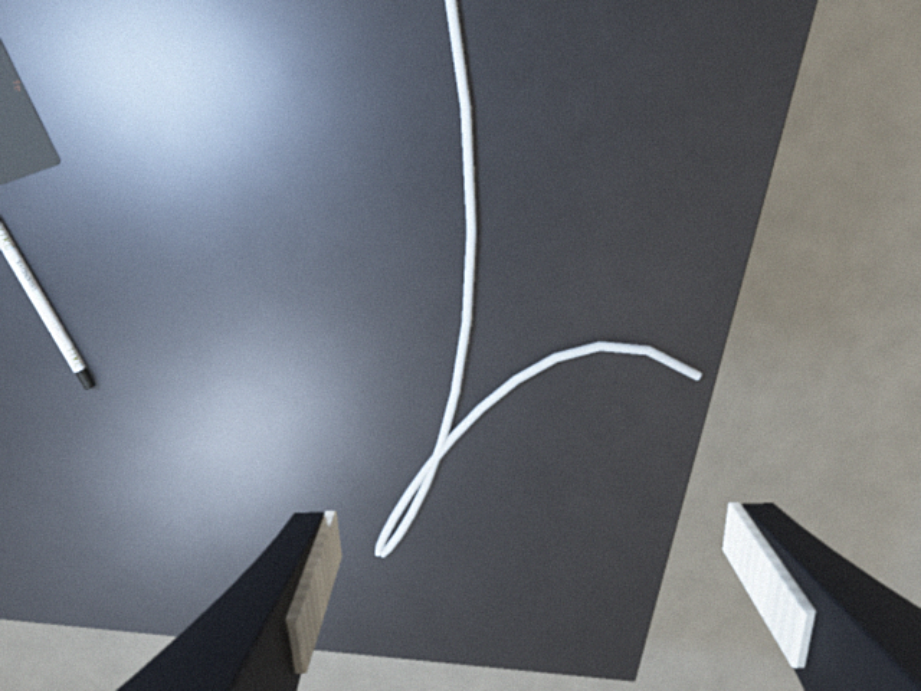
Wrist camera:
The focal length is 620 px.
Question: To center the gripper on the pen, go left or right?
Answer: left

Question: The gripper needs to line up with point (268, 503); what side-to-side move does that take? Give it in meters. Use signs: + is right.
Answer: -0.167

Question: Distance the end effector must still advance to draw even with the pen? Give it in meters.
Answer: 0.289

